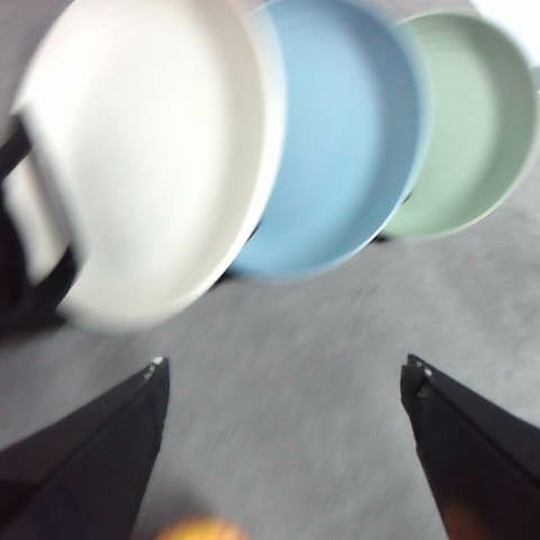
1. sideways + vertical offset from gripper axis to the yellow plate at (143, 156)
left by 0.089m; up by 0.027m
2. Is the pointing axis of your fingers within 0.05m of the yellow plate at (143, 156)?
no
